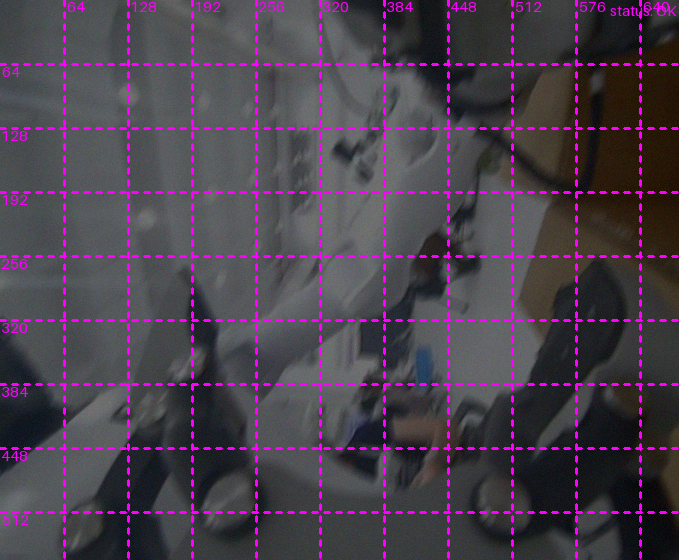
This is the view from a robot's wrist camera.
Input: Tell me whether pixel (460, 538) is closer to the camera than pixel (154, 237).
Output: yes
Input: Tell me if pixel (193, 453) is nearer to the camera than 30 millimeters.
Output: no
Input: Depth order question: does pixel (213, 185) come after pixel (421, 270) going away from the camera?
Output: yes
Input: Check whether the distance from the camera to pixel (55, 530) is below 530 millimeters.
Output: yes
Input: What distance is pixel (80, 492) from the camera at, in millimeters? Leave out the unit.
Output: 320
